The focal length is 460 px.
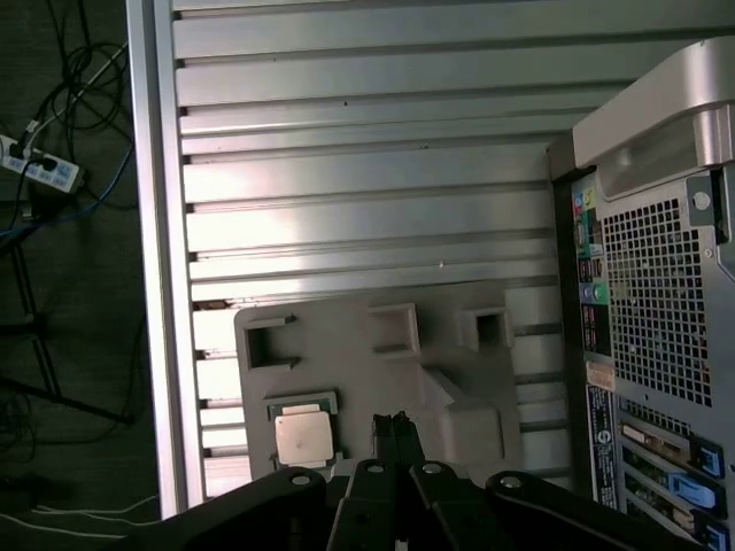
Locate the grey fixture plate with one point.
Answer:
(378, 355)

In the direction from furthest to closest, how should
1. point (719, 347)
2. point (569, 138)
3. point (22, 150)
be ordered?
point (22, 150) > point (569, 138) > point (719, 347)

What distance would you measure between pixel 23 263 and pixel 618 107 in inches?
54.90

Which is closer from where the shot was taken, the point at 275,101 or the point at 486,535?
the point at 486,535

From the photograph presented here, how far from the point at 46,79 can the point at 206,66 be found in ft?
3.81

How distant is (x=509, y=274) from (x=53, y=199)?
1270 millimetres

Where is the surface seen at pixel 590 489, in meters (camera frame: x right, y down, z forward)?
(0.178, 0.162, 0.355)

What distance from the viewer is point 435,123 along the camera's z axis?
1.224 ft

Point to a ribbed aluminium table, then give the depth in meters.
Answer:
[369,148], 0.373 meters

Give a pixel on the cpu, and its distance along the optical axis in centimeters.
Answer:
(304, 436), 34.7 centimeters

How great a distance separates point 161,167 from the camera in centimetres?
37.1

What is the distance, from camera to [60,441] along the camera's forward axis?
1.19 m

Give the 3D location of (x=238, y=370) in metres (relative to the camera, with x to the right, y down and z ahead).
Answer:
(-0.103, 0.070, 0.367)

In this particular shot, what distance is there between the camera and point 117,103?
1.20 meters

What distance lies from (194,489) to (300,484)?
0.31 metres

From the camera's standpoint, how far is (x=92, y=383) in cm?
119.1

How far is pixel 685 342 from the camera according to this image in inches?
9.63

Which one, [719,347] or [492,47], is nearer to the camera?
[719,347]

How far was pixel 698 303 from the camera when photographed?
0.23 metres

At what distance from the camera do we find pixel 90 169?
119.9 centimetres
